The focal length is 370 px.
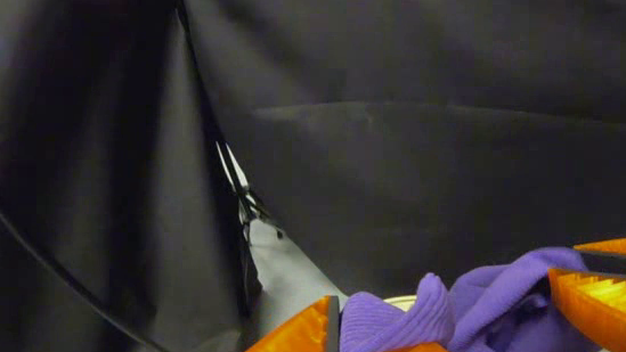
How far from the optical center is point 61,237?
0.51m

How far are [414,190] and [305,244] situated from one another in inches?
12.17

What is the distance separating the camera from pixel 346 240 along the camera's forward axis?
2.563ft

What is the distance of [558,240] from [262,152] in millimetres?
645

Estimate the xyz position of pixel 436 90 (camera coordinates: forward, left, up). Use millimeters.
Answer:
(541, -196, 153)

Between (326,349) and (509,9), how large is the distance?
0.55 meters

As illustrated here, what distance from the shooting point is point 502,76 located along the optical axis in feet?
1.61

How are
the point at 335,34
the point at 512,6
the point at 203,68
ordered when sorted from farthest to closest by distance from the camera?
1. the point at 203,68
2. the point at 335,34
3. the point at 512,6

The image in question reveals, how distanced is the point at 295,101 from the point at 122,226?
42.7cm

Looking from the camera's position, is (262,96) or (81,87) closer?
(81,87)

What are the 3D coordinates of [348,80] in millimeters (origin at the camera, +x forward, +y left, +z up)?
(587, -58, 181)

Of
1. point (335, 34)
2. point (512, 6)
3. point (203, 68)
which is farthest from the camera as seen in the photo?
point (203, 68)

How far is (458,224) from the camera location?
0.68 meters

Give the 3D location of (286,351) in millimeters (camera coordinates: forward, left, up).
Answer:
(107, 10, -66)

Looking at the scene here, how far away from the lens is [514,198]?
1.980 ft

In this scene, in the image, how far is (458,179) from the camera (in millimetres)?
613

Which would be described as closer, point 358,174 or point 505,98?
point 505,98

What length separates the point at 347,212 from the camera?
73.5 cm

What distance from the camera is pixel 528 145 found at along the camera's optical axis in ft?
1.76

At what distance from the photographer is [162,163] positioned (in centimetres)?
69.1

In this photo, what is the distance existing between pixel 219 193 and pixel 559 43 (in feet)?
2.49

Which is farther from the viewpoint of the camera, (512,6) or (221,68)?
(221,68)

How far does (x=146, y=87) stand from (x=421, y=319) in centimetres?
65.7
